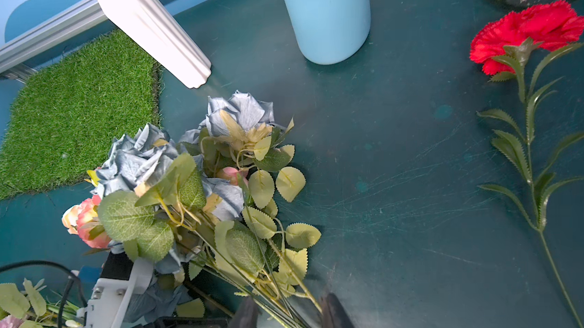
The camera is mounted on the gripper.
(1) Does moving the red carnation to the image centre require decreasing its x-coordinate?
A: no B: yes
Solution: B
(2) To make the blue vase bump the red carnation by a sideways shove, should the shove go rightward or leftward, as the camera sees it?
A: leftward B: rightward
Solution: B
